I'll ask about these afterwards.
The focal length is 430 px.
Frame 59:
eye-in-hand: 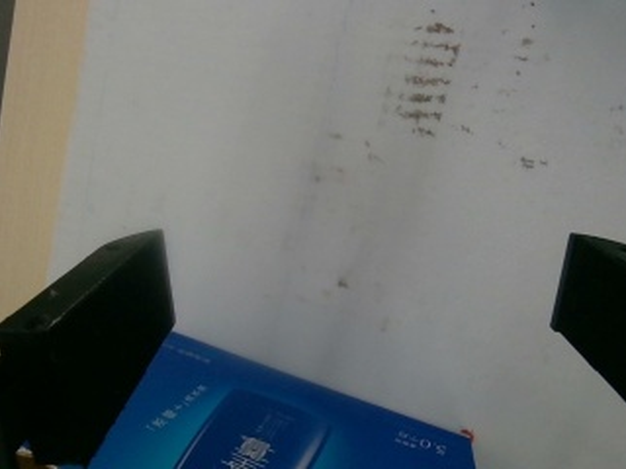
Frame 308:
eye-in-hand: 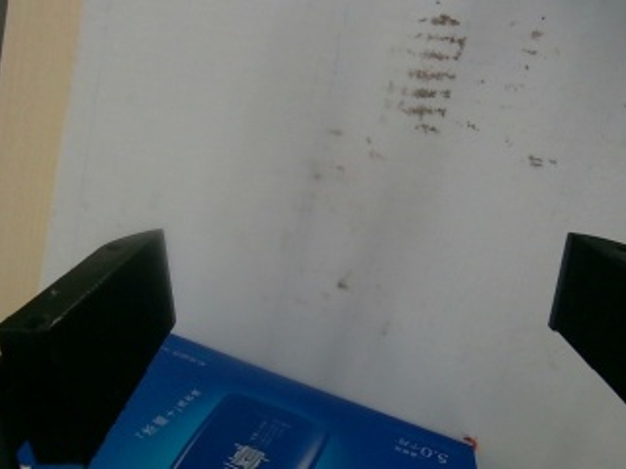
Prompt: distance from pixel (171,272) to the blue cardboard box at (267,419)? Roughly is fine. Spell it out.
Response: Five inches

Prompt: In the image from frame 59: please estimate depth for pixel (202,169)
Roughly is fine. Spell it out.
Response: Thirteen inches

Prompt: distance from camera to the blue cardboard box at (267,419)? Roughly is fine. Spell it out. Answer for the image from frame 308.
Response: Ten inches

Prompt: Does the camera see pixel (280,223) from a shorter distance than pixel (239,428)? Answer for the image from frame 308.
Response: Nope

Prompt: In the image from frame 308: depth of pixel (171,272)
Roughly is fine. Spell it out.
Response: Thirteen inches

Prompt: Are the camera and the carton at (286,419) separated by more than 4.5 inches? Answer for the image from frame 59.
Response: Yep

